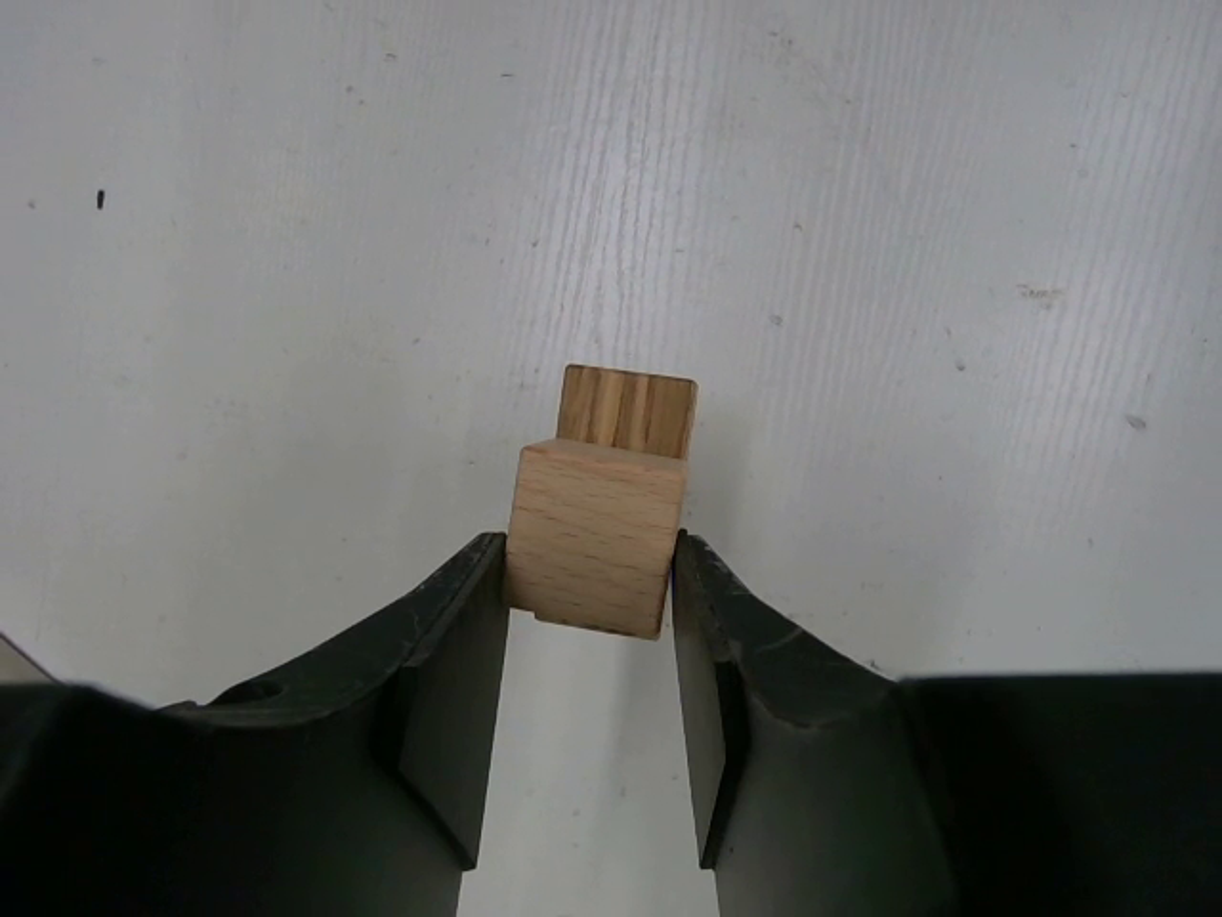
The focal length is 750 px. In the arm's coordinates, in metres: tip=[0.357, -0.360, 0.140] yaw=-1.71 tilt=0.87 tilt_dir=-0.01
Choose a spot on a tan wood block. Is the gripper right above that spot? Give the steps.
Tan wood block: pixel (642, 411)
Where the gripper would land: (587, 550)
Error right in the image ≈ 0.009 m
Error up in the image ≈ 0.029 m
Image right, in the arm's axes = (cos(yaw), sin(yaw)) = (cos(-1.71), sin(-1.71)) = (-0.139, -0.990)
Image up, in the arm's axes = (-sin(yaw), cos(yaw)) = (0.990, -0.139)
Move = error right * image right + error up * image up = 0.009 * (-0.139, -0.990) + 0.029 * (0.990, -0.139) = (0.027, -0.013) m
Goal = tip + move = (0.357, -0.360) + (0.027, -0.013) = (0.384, -0.373) m
Distance to move = sqrt(0.027^2 + (-0.013)^2) = 0.030 m
Lined up (within 0.02 m)? 0.030 >= 0.02, so no
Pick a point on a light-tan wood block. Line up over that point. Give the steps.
Light-tan wood block: pixel (596, 507)
Where the gripper would land: (587, 550)
Error right in the image ≈ 0.004 m
Error up in the image ≈ 0.010 m
Image right, in the arm's axes = (cos(yaw), sin(yaw)) = (cos(-1.71), sin(-1.71)) = (-0.139, -0.990)
Image up, in the arm's axes = (-sin(yaw), cos(yaw)) = (0.990, -0.139)
Move = error right * image right + error up * image up = 0.004 * (-0.139, -0.990) + 0.010 * (0.990, -0.139) = (0.009, -0.005) m
Goal = tip + move = (0.357, -0.360) + (0.009, -0.005) = (0.366, -0.365) m
Distance to move = sqrt(0.009^2 + (-0.005)^2) = 0.010 m
Lined up to begin with (within 0.02 m)? 0.010 < 0.02, so yes
